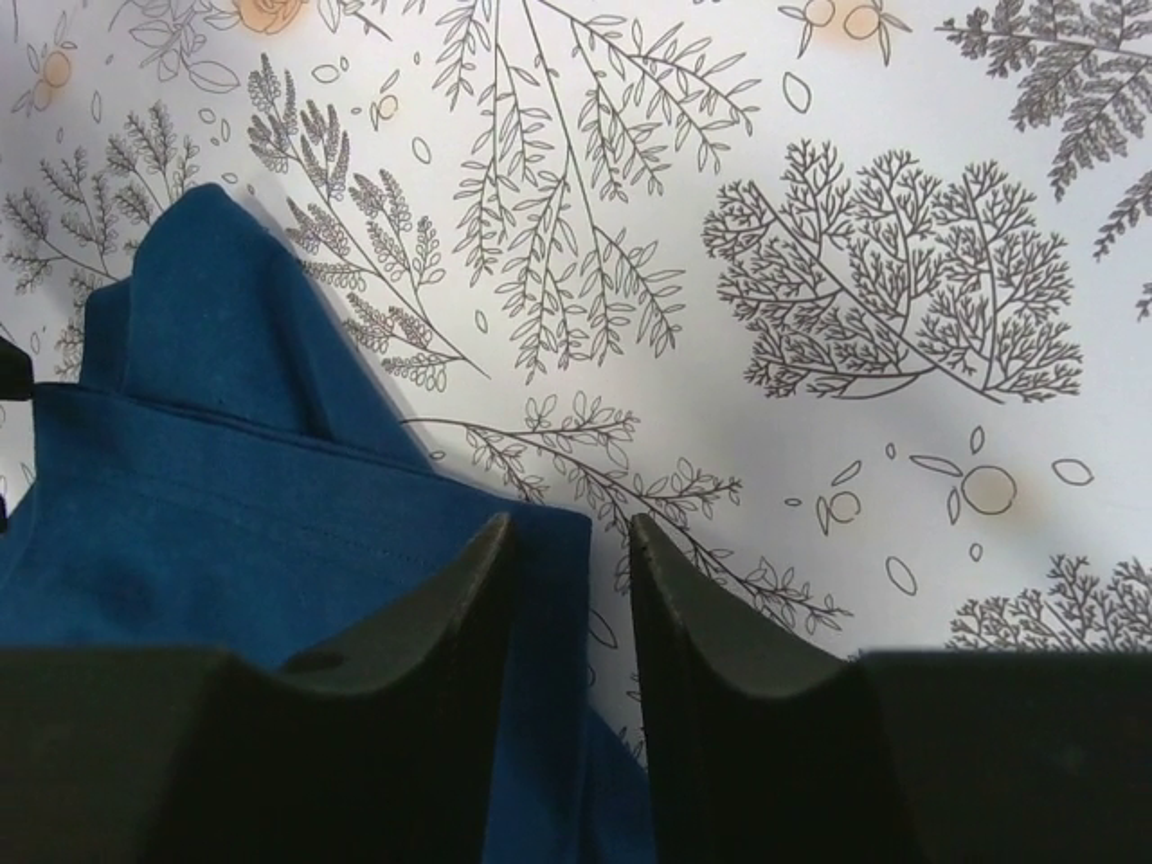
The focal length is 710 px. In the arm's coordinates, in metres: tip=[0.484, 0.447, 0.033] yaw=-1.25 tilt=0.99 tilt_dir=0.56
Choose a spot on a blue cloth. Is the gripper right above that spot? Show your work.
Blue cloth: pixel (234, 494)
Spot straight below the gripper: (570, 530)
Error right in the picture ≈ -0.085 m
Error up in the picture ≈ 0.008 m
Picture right, in the arm's axes = (cos(yaw), sin(yaw)) = (cos(-1.25), sin(-1.25)) = (0.315, -0.949)
Picture up, in the arm's axes = (-sin(yaw), cos(yaw)) = (0.949, 0.315)
Move = error right × picture right + error up × picture up = -0.085 × (0.315, -0.949) + 0.008 × (0.949, 0.315) = (-0.019, 0.083) m
Target = tip + move = (0.484, 0.447) + (-0.019, 0.083) = (0.465, 0.530) m
Length of the move = √((-0.019)² + 0.083²) = 0.085 m
Lined up (within 0.02 m)? 0.085 ≥ 0.02, so no
